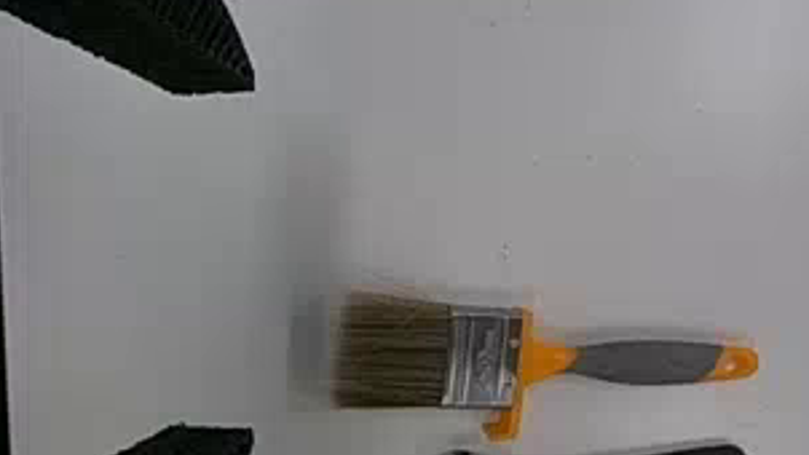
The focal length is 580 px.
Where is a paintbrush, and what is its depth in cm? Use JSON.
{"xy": [432, 354], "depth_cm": 26.6}
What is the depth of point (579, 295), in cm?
29.7
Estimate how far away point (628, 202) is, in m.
0.297
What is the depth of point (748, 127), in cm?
30.9
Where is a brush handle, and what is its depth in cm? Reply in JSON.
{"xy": [633, 362], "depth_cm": 29.5}
